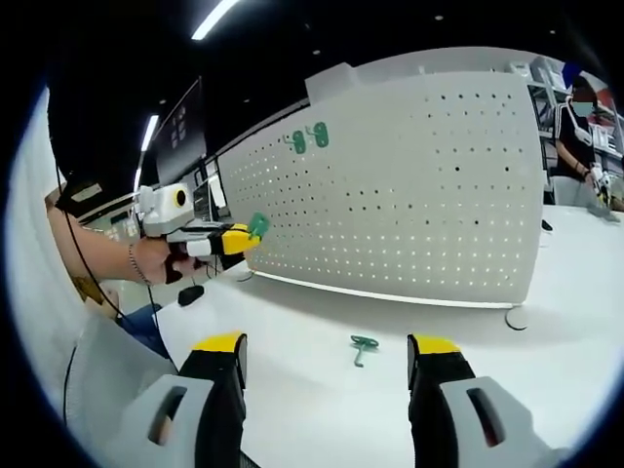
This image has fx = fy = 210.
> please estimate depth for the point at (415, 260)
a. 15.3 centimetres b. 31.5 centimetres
b
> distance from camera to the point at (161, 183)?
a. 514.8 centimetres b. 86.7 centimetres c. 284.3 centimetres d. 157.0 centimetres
b
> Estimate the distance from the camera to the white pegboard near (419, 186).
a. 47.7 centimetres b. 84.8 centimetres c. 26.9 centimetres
c
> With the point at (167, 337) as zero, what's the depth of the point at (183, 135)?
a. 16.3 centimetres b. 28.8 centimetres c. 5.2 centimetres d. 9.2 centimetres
b
